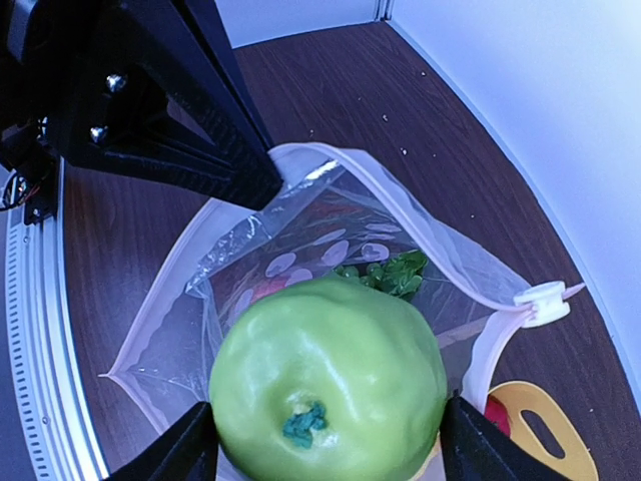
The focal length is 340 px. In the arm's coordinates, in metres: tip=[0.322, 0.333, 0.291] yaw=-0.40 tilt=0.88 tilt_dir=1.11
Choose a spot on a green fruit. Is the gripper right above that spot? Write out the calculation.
Green fruit: at (328, 386)
Where the gripper would land: (331, 420)
Offset right in the image ≈ -0.003 m
Offset up in the image ≈ 0.010 m
Image right, in the arm's axes = (cos(yaw), sin(yaw)) = (cos(-0.40), sin(-0.40)) = (0.921, -0.389)
Image up, in the arm's axes = (-sin(yaw), cos(yaw)) = (0.389, 0.921)
Move = offset right × image right + offset up × image up = -0.003 × (0.921, -0.389) + 0.010 × (0.389, 0.921) = (0.001, 0.010) m
Goal = tip + move = (0.322, 0.333) + (0.001, 0.010) = (0.323, 0.343) m
Distance to move = √(0.001² + 0.010²) = 0.010 m
Lined up (within 0.02 m)? 0.010 < 0.02, so yes
